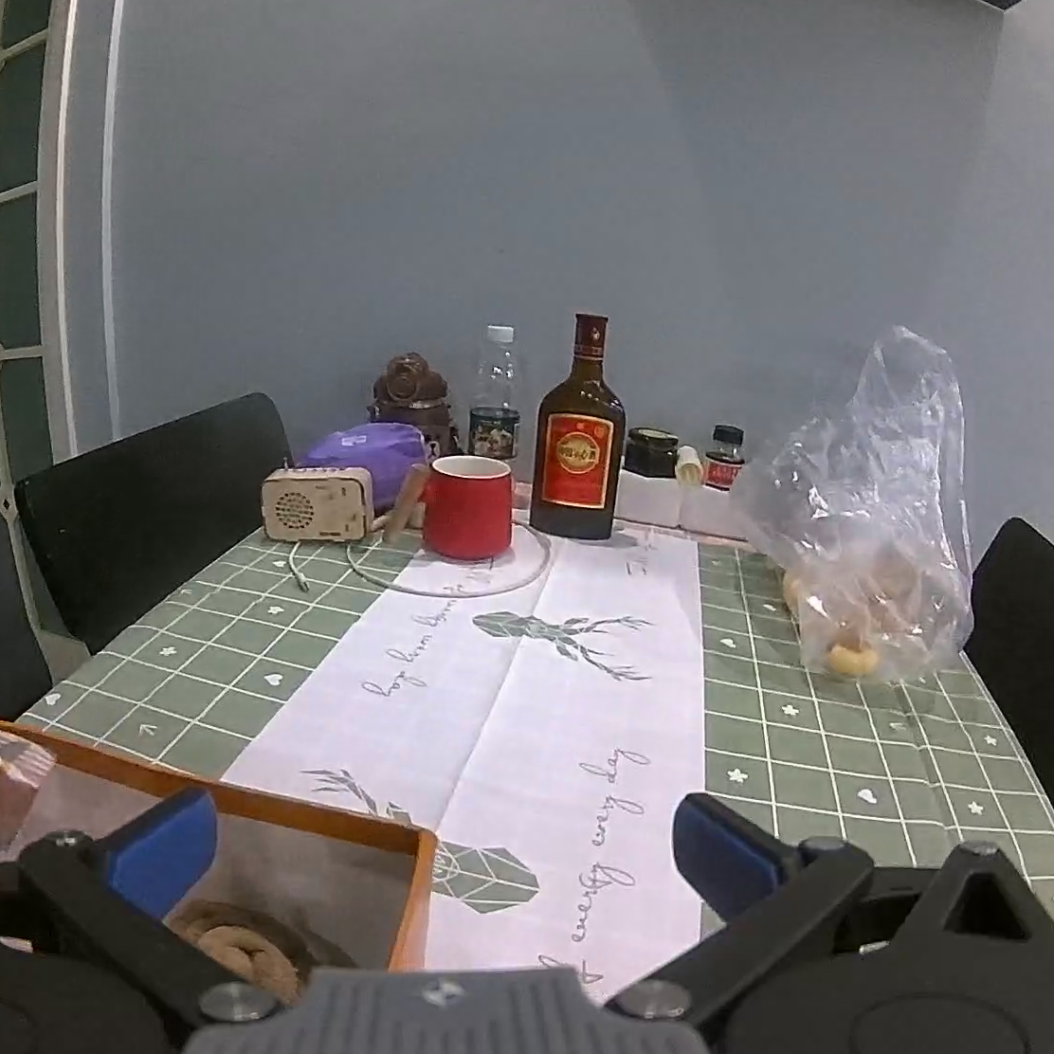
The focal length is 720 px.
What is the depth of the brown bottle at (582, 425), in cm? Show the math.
True size ≈ 9.4 cm
Edge pixels: (537, 421), (624, 430)
Apparent size = √((624 − 537)² + (430 − 421)²) = 87 px
Distance from the camera = focal length × true size ÷ apparent size = 720 × 9.4 ÷ 87 = 77.8 cm
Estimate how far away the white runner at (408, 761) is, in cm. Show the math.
True size ≈ 30.5 cm
Edge pixels: (237, 759), (703, 767)
Apparent size = √((703 − 237)² + (767 − 759)²) = 466 px
Distance from the camera = focal length × true size ÷ apparent size = 720 × 30.5 ÷ 466 = 47.1 cm
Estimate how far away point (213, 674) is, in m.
0.521
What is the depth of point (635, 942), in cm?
32.6
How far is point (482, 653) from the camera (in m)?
0.564
